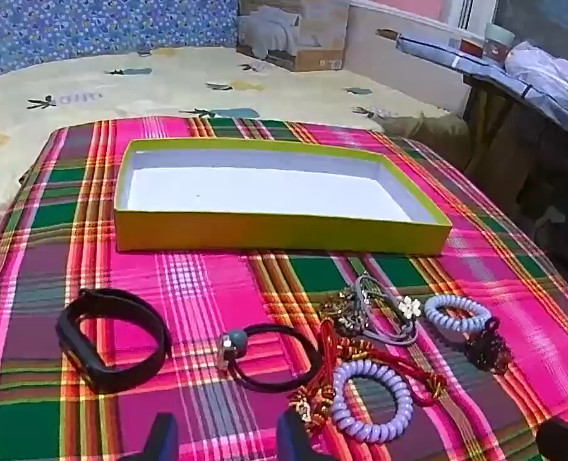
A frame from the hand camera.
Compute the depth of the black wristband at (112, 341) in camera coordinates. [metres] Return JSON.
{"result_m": 0.20}
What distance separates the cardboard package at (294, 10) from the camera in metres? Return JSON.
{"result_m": 1.38}
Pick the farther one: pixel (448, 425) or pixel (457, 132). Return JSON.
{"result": "pixel (457, 132)"}
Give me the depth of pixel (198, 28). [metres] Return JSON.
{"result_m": 1.53}
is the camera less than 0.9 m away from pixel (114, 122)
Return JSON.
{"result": true}
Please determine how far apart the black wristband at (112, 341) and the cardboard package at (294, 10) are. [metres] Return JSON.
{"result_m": 1.53}
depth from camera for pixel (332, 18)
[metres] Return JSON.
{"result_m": 1.48}
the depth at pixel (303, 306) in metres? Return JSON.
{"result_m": 0.25}
